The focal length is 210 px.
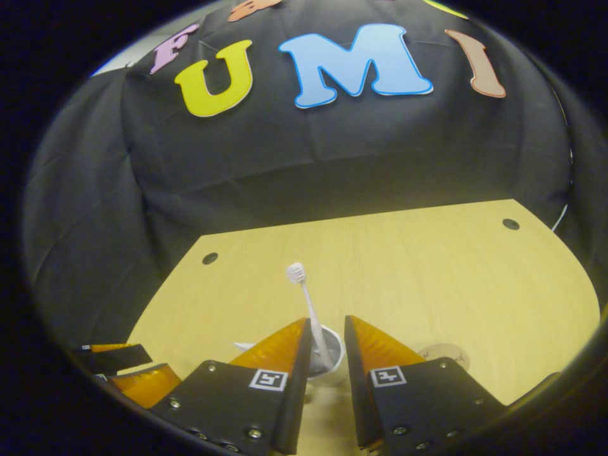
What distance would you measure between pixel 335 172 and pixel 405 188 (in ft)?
0.635

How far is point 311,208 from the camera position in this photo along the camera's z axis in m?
0.625

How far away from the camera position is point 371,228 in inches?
20.04

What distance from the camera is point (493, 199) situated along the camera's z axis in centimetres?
43.3

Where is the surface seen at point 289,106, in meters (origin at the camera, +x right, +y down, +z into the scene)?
(-0.044, -0.362, 0.458)

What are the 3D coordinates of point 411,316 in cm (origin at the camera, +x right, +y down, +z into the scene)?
(15.7, 14.5, 25.1)

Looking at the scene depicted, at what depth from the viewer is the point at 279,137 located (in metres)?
0.519

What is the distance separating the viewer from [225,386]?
55 mm

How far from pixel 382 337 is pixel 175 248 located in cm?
87.9

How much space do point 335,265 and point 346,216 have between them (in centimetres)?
23.6

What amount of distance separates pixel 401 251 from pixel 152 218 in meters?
0.878

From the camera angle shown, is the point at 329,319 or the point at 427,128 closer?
the point at 329,319

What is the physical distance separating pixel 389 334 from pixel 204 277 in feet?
1.708

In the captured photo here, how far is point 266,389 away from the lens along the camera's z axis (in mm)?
55

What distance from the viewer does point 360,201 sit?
56.8cm

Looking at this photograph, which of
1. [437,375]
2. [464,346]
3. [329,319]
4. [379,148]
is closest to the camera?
[437,375]

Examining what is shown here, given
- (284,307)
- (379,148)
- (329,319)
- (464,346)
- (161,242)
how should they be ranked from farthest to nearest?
(161,242), (379,148), (284,307), (329,319), (464,346)

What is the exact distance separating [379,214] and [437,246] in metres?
0.221

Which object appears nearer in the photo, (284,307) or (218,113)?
(284,307)

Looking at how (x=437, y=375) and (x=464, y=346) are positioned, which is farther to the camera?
(x=464, y=346)

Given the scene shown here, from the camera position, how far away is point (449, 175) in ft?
1.462

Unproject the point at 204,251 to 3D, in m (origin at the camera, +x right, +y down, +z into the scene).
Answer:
(-0.374, 0.091, 0.713)

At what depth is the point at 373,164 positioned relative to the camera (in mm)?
496
